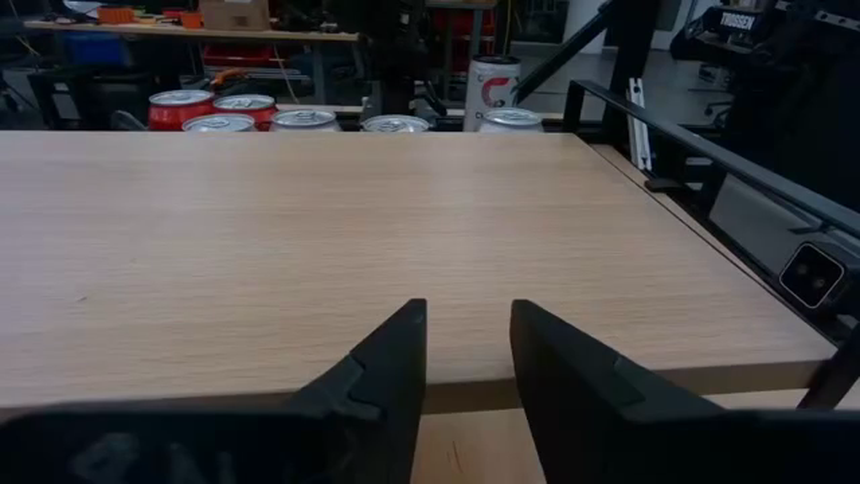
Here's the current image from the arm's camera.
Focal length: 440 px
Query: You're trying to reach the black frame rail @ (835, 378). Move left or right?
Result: right
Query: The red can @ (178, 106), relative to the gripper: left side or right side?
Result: left
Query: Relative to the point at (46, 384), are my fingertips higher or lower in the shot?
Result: higher
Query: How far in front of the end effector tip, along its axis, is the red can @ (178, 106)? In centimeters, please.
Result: 32.0
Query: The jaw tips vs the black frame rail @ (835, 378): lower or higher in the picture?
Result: higher
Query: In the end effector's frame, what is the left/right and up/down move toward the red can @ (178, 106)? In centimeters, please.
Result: left by 24.6, then up by 4.0
